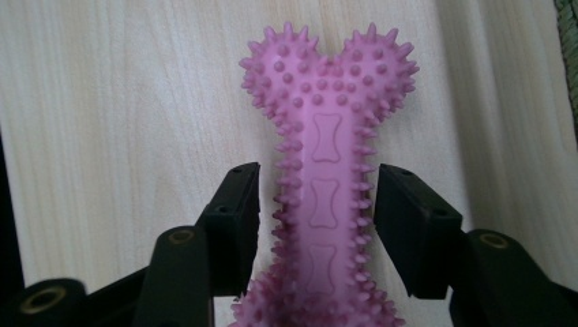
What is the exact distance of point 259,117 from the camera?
124 mm

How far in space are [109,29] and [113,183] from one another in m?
0.067

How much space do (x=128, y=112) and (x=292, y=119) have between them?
85mm

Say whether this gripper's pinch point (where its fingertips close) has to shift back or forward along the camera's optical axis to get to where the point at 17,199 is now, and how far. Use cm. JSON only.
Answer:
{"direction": "forward", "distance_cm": 1.8}

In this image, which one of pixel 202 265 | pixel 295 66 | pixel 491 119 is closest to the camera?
pixel 202 265

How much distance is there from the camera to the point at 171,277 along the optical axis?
0.181ft

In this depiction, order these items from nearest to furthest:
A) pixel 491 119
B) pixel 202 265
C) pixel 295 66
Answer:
pixel 202 265 → pixel 295 66 → pixel 491 119

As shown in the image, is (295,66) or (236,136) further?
(236,136)

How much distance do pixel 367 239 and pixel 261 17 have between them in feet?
0.325

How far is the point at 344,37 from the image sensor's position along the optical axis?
0.122m

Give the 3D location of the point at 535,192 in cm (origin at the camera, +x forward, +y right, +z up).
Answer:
(11.6, 9.7, -1.2)

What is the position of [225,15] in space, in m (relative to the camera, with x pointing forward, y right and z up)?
(0.125, -0.027, 0.063)

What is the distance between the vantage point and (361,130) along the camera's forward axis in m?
0.078

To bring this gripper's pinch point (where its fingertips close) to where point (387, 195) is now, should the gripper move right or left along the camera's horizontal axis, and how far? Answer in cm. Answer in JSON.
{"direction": "right", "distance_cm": 2.0}

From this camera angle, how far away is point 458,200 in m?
0.118

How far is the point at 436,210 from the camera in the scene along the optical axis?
6.9 cm

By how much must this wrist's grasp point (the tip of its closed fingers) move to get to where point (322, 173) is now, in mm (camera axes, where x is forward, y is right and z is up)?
(-34, 0, 4)

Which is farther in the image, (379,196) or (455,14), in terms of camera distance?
(455,14)

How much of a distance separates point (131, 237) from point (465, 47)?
160 millimetres

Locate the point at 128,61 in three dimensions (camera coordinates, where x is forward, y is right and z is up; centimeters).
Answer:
(12.8, -6.9, 4.4)

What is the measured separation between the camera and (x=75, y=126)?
5.07 inches

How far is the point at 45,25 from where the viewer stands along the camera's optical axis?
0.130 metres

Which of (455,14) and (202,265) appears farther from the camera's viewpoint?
(455,14)

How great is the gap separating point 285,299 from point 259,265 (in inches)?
1.13

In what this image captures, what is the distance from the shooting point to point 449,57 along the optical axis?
0.389 ft

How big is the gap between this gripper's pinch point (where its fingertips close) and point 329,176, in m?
0.035
